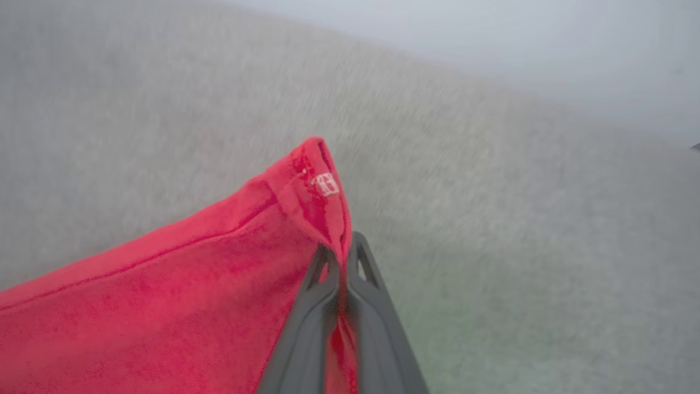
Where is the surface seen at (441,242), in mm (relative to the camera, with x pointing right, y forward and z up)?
(54, 181, -27)

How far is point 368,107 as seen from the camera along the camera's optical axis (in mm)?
211

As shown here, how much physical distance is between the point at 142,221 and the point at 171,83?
0.11 metres

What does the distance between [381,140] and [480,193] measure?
0.07 m

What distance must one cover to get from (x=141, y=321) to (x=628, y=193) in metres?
0.30

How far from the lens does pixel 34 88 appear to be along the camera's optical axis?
21.2cm

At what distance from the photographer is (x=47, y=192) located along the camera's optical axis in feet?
0.60

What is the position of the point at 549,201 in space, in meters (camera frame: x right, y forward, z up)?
(0.126, 0.195, -0.003)

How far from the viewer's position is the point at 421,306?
0.549 feet

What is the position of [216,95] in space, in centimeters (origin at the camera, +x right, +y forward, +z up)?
(-9.7, 21.1, 7.3)

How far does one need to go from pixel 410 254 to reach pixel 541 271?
0.251 ft

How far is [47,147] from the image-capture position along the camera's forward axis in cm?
19.4

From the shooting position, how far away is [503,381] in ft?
0.52

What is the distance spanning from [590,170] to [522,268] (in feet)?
0.29

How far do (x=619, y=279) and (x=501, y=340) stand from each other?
0.08 m

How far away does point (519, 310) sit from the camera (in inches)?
6.71

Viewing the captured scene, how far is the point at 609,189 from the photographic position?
20.2 cm

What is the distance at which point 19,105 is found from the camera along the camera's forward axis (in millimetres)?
206
